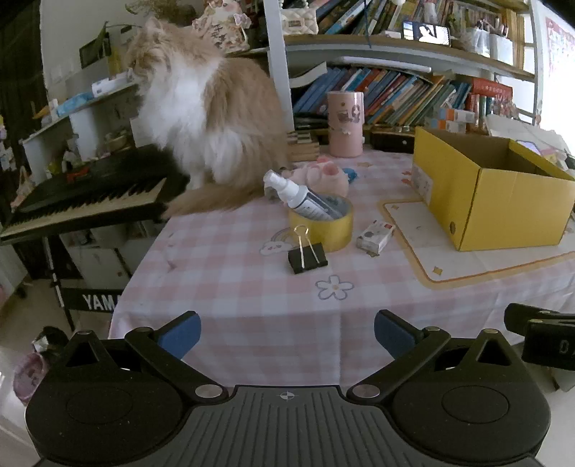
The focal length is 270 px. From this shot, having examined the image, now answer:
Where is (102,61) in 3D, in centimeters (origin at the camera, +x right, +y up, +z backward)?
(-76.6, 76.3, -69.7)

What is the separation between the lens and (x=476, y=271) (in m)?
0.270

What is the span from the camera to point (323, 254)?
30.9 cm

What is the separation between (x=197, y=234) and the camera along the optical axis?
0.395 m

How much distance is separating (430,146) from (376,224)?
0.543 ft

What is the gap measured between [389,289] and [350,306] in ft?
0.159

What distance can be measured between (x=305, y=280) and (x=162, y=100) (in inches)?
13.90

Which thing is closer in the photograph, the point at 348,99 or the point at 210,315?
the point at 210,315

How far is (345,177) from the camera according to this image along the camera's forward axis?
0.384 meters

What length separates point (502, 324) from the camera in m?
0.275

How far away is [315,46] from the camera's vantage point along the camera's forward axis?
0.650 meters

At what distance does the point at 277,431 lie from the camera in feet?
0.154

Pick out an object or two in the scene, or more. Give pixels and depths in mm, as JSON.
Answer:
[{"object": "small white packet", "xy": [375, 235], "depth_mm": 323}, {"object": "fluffy cat", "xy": [212, 118], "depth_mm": 398}, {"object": "white spray bottle", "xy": [298, 195], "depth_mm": 317}, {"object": "black keyboard", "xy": [90, 201], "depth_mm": 577}, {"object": "pink plush pig", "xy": [325, 175], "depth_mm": 367}, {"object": "yellow tape roll", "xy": [323, 224], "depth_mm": 311}]

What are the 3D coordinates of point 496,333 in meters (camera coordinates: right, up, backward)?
(0.075, -0.031, -0.073)

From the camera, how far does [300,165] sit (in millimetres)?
587

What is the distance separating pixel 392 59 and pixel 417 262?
76.8 cm

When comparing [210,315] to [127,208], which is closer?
[210,315]

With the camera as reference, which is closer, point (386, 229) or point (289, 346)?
point (289, 346)
